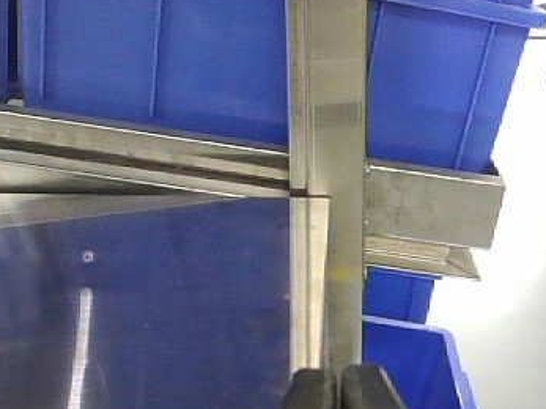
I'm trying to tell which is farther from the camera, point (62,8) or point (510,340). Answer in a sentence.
Of point (62,8) and point (510,340), the camera is farther from point (510,340).
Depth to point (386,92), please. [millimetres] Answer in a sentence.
The range from the camera to point (386,92) is 726 mm.
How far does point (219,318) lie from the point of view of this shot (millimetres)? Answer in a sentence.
Point (219,318) sits 470 mm from the camera.
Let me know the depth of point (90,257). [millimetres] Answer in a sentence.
The range from the camera to point (90,257) is 554 mm.
